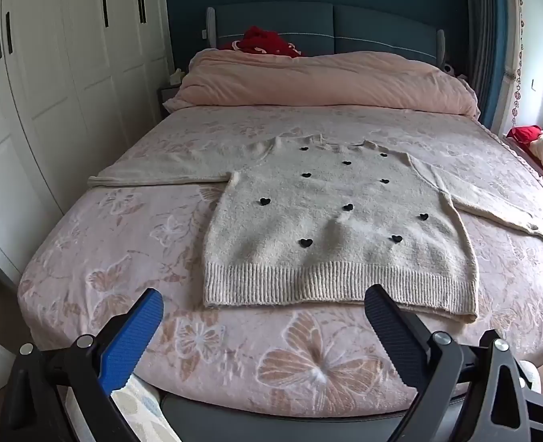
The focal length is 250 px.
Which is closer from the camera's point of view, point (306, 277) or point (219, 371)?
point (219, 371)

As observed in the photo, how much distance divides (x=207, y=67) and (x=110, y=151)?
79.3 cm

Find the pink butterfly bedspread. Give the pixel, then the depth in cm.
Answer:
(111,243), 40.5 cm

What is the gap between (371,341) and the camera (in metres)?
0.279

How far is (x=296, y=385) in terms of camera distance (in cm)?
25.1

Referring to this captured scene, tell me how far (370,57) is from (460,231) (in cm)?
124.2

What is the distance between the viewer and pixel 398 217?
17.36 inches

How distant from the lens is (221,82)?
37.24 inches

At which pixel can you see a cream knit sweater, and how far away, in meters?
(335, 227), 0.420 meters

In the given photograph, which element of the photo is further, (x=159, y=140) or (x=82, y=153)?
(x=82, y=153)

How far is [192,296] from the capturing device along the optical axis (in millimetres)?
334

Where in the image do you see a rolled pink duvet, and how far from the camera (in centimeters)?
[323, 79], 93.5 centimeters

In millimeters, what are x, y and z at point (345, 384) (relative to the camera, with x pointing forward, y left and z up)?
(247, -93, -201)

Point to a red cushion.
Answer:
(263, 41)

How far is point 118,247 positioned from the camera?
1.312ft

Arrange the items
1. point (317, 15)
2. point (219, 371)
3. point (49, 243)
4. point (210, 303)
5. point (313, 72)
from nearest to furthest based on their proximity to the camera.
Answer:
point (219, 371), point (210, 303), point (49, 243), point (313, 72), point (317, 15)

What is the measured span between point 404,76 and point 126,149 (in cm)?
177.5

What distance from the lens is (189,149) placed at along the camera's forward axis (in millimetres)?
676

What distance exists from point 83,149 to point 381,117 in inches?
58.65

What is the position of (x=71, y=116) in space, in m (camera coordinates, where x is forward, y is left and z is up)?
(0.872, 1.022, 0.533)

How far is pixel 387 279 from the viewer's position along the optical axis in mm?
335
